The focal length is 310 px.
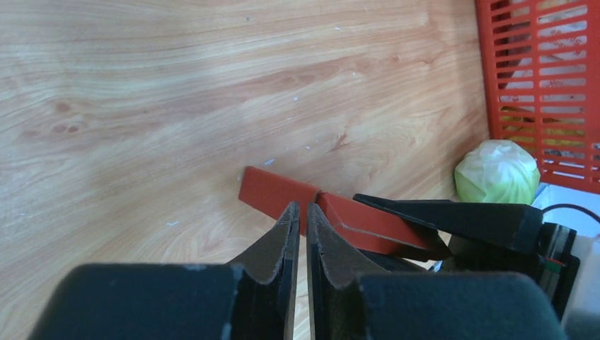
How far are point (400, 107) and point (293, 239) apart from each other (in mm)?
257

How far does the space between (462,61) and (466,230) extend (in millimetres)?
300

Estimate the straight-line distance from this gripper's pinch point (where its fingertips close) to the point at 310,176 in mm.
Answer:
107

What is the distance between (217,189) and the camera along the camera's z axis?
208 mm

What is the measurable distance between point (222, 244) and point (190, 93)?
103mm

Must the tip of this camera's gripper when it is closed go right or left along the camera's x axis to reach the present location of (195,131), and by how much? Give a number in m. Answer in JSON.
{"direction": "left", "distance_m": 0.069}

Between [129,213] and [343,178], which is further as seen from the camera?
[343,178]

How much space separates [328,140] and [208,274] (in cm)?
23.5

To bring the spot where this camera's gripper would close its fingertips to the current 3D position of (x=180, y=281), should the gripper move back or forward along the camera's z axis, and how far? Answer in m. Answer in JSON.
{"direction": "back", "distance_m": 0.117}

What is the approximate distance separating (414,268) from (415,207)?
0.041 m

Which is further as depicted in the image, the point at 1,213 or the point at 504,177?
the point at 504,177

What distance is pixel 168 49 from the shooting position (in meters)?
0.180

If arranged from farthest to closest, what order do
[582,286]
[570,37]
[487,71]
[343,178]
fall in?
[487,71] > [570,37] > [343,178] > [582,286]

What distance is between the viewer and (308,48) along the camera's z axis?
9.47 inches

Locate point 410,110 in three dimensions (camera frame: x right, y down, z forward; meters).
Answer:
(0.114, -0.068, 0.330)

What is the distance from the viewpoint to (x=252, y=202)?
0.208m

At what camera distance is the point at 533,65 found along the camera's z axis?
36.5cm

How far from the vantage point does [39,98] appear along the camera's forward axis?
14.7cm

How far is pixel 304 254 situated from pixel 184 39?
7.23 inches

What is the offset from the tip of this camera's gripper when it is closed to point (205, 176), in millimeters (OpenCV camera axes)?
(-65, -15, 52)

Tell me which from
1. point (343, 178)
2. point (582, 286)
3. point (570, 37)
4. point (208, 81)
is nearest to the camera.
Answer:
point (582, 286)

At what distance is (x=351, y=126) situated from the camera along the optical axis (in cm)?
27.8

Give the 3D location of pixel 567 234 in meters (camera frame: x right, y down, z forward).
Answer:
(0.125, 0.030, 0.144)

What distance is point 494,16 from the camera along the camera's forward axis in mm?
378

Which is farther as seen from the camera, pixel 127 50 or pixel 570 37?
pixel 570 37

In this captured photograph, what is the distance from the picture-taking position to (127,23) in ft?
0.544

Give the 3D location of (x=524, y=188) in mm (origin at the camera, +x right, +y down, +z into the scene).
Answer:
(249, 17, 344)
